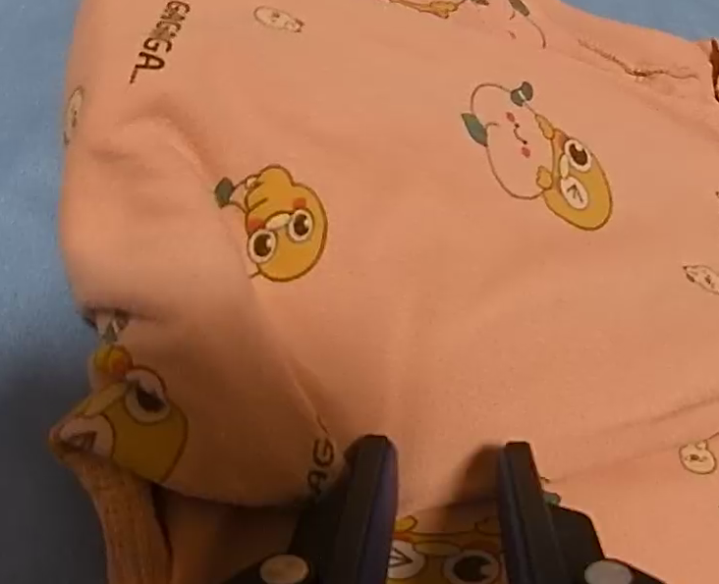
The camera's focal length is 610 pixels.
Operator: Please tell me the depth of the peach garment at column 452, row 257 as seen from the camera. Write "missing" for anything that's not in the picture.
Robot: Roughly 129 millimeters from the viewpoint.
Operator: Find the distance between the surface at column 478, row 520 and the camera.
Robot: I'd estimate 112 millimeters.
